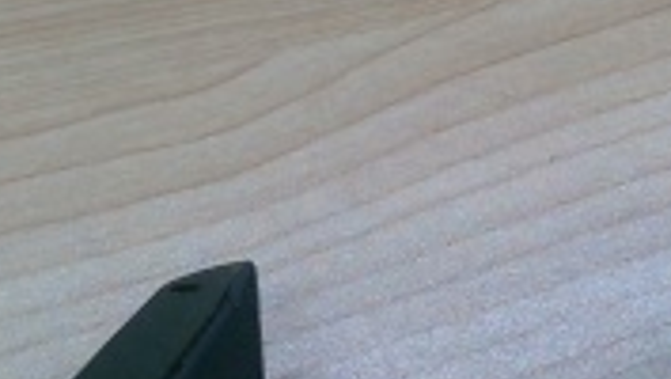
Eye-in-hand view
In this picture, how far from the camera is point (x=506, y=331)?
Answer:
4.5 in.
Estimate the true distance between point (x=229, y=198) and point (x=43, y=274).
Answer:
1.1 in.
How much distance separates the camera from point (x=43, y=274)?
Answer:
5.0 in.
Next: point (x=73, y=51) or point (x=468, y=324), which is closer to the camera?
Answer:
Point (x=468, y=324).
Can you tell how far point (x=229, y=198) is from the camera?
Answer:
5.1 in.
